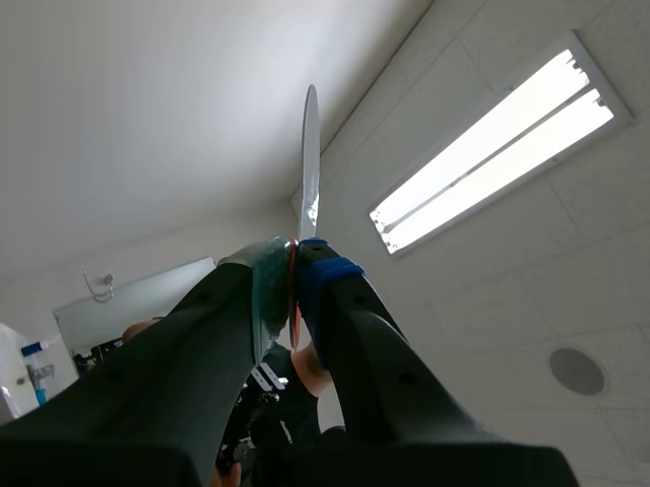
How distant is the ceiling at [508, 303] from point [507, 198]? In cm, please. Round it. 43
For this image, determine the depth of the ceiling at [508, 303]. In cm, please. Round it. 158
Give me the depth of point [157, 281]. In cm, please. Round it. 236
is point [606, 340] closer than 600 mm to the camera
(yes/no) no
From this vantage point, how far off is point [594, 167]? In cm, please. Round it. 118
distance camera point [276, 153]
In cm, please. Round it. 211
